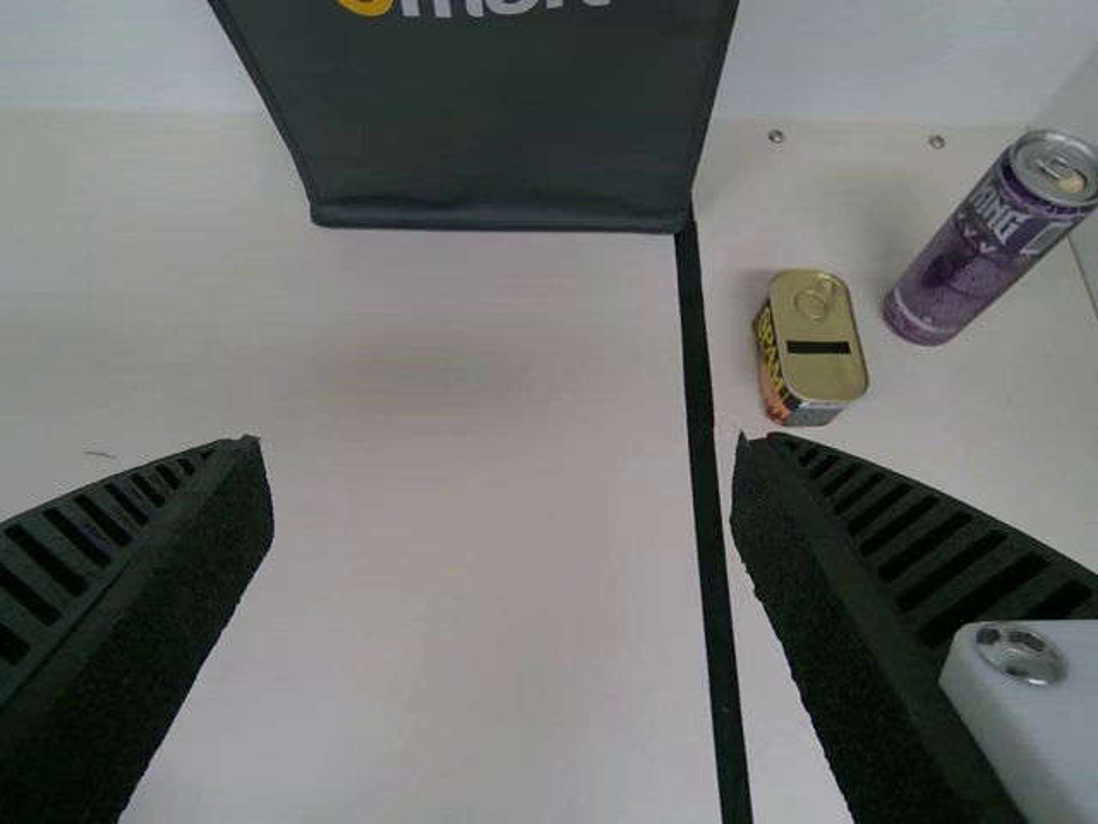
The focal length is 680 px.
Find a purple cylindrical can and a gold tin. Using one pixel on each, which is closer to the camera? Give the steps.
Purple cylindrical can: pixel (1038, 189), depth ≈ 36.5 cm
Gold tin: pixel (814, 373), depth ≈ 43.6 cm
Comparison: 36.5 < 43.6
Closer: purple cylindrical can
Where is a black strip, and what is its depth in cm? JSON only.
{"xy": [733, 785], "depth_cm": 37.8}
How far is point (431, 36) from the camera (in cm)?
39.6
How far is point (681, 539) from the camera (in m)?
0.437
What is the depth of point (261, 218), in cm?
54.3
